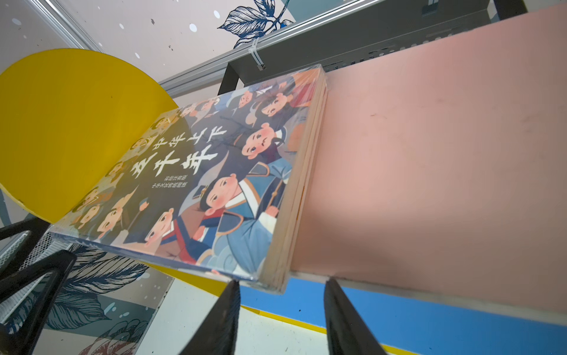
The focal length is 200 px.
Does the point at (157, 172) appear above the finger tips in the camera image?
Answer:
yep
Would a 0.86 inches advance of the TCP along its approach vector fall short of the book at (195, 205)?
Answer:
yep
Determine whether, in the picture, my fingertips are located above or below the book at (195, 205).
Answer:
below
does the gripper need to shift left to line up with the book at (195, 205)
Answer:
yep
